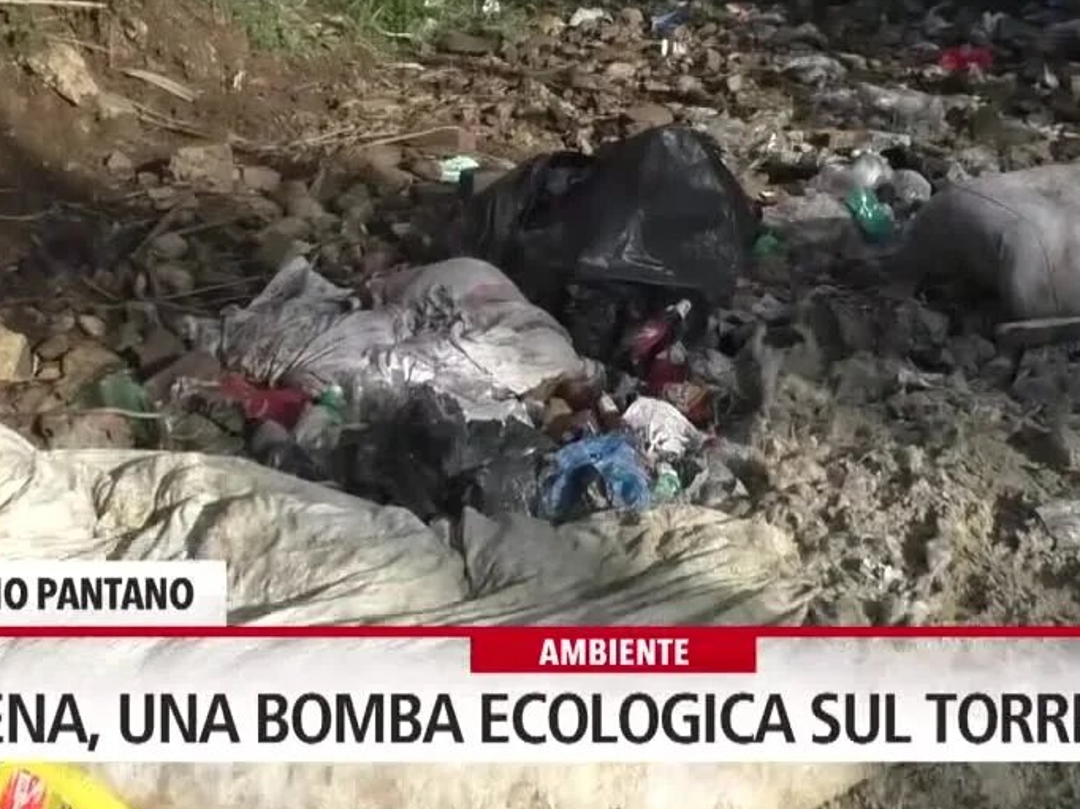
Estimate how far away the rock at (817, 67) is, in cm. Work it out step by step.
Endpoints: (780, 69), (846, 69)
Real span: about 19.8 cm
Apparent span = 846 - 780 = 66 px
Focal length: about 1650 px
Depth = focal length * real span / apparent span = 1650 * 19.8 / 66 = 495.0 cm
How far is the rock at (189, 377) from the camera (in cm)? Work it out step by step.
Endpoints: (145, 385), (224, 370)
Real span: about 15.3 cm
Apparent span = sqrt((224 - 145)^2 + (385 - 370)^2) = 80 px
Depth = focal length * real span / apparent span = 1650 * 15.3 / 80 = 315.6 cm
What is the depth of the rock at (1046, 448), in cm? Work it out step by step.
Endpoints: (1010, 443), (1070, 443)
Real span: about 10.5 cm
Apparent span = 1070 - 1010 = 60 px
Depth = focal length * real span / apparent span = 1650 * 10.5 / 60 = 288.8 cm
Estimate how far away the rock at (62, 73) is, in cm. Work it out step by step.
Endpoints: (40, 47), (97, 99)
Real span: about 19.8 cm
Apparent span = sqrt((97 - 40)^2 + (99 - 47)^2) = 77 px
Depth = focal length * real span / apparent span = 1650 * 19.8 / 77 = 424.3 cm
